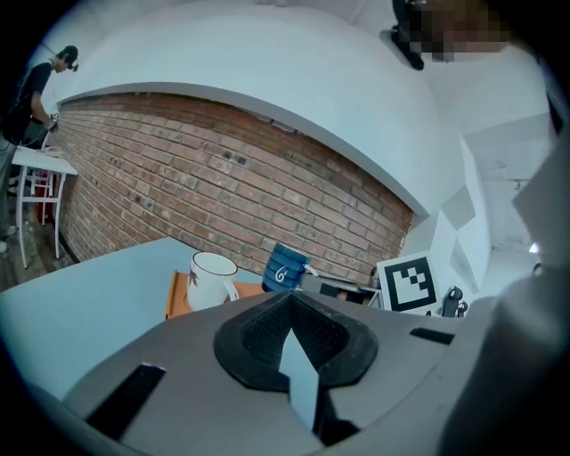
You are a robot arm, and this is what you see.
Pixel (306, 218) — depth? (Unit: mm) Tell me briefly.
The z-distance from the camera to pixel (306, 218) is 586 millimetres.
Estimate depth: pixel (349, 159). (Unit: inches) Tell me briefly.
Pixel (349, 159) appears at a camera distance of 23.4 inches.
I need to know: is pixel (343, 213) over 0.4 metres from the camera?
yes
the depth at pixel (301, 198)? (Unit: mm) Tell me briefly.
In this image, the depth of pixel (301, 198) is roughly 575 millimetres.
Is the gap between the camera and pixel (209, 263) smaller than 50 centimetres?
yes
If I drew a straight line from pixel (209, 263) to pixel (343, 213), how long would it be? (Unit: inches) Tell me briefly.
Measured point to point, pixel (209, 263) and pixel (343, 213) are 23.1 inches apart.
